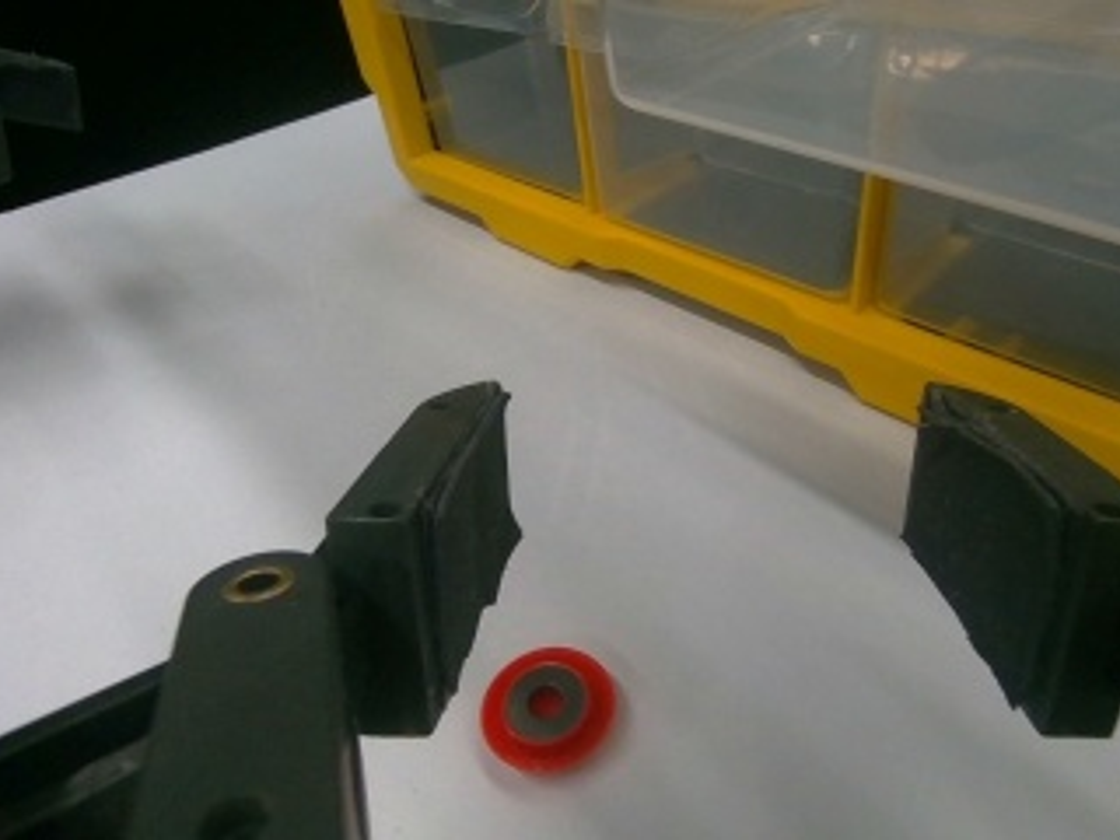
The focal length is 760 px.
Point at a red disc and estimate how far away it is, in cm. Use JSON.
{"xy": [551, 694], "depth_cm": 16.7}
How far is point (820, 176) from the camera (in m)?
0.222
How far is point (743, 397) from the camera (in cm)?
25.1
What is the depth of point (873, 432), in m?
0.234
